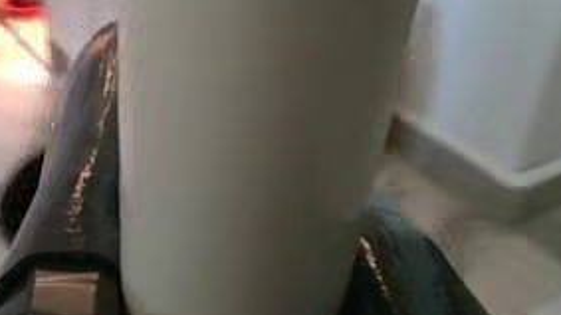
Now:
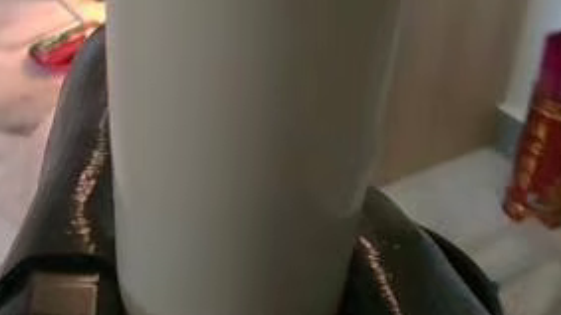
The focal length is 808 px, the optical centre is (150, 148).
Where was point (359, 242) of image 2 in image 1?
on the gripper
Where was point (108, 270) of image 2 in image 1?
on the gripper
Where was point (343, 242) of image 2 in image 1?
on the gripper
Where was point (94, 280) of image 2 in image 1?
on the gripper
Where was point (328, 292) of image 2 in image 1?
on the gripper
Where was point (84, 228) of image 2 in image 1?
on the gripper
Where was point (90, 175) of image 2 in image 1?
on the gripper
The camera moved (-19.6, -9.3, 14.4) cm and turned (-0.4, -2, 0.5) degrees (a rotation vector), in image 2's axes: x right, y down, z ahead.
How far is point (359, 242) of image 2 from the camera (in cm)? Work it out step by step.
Same point in image 1: it moves with the camera, so can't triangulate
Depth by eye ~ 7.4 cm
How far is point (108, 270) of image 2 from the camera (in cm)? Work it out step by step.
Same point in image 1: it moves with the camera, so can't triangulate
Depth by eye ~ 7.1 cm
